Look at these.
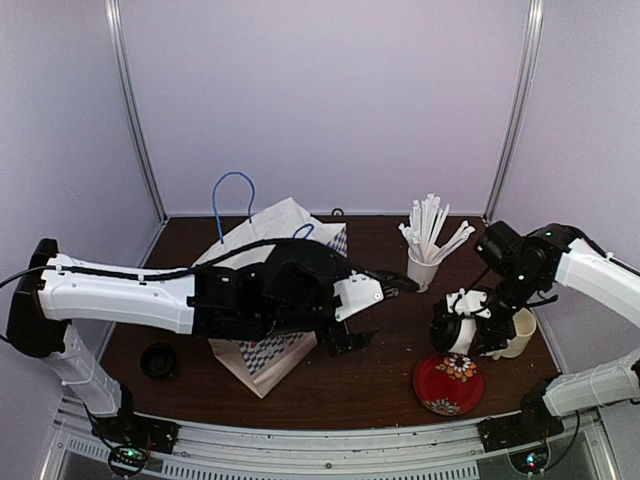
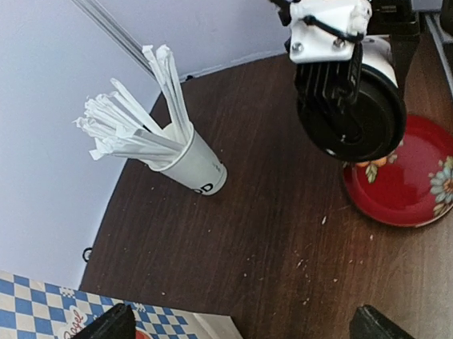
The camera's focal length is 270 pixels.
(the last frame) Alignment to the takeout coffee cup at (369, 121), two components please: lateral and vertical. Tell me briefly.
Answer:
Approximately 83 millimetres right and 59 millimetres up.
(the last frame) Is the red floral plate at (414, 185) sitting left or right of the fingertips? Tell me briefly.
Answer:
The answer is right.
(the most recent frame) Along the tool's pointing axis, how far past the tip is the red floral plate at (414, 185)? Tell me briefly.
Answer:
The red floral plate at (414, 185) is 187 millimetres ahead.
